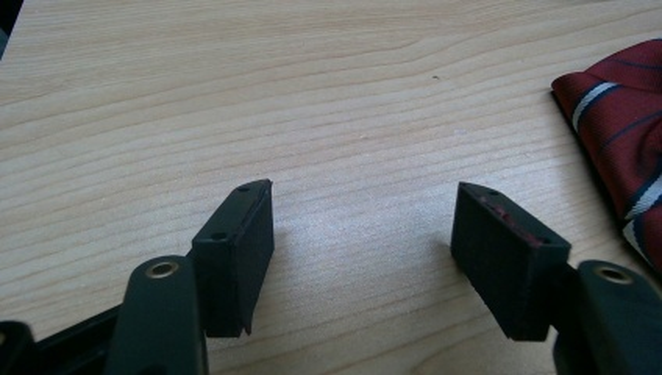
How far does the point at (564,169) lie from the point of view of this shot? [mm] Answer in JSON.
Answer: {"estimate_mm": 123}
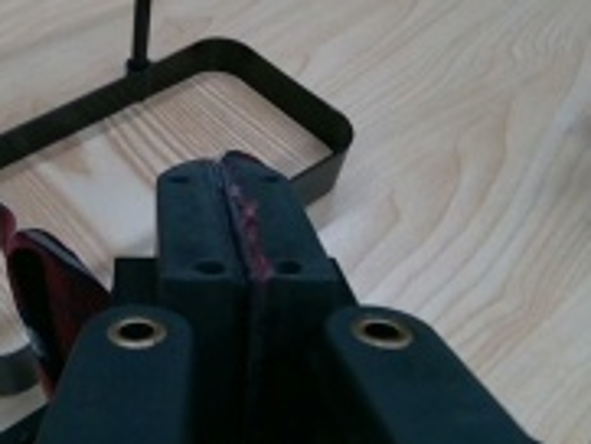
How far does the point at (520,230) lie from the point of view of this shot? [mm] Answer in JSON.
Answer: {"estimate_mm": 352}
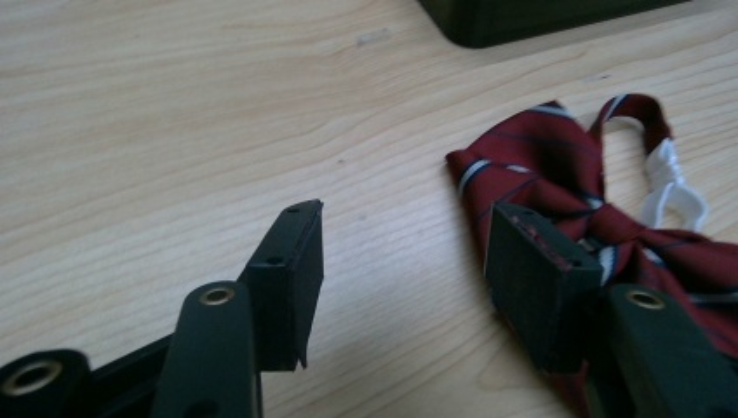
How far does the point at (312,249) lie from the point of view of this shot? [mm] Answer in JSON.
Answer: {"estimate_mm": 90}
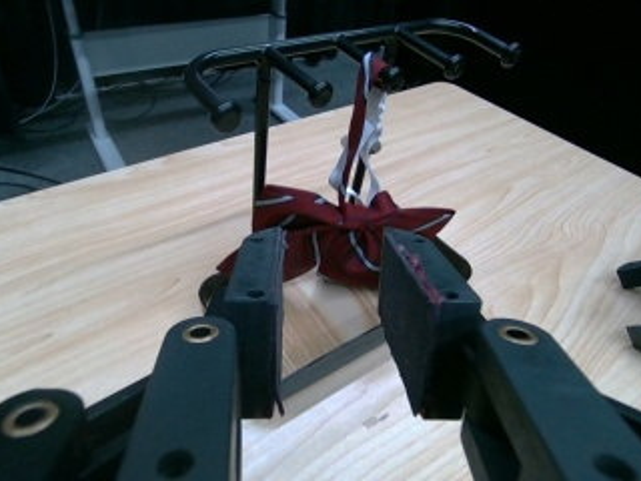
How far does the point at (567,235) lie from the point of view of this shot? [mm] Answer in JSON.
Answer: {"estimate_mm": 443}
